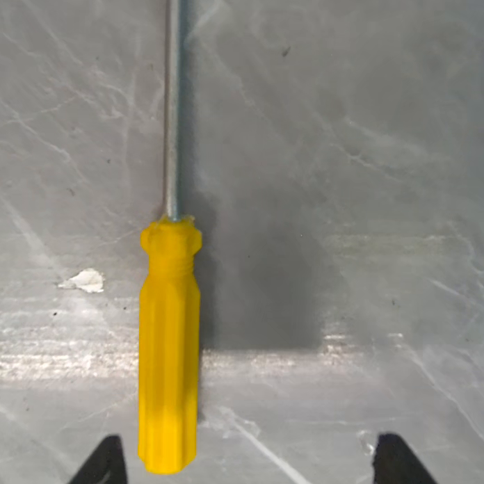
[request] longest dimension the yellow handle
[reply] Approx. 68 millimeters
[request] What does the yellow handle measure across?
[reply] Approx. 17 millimeters
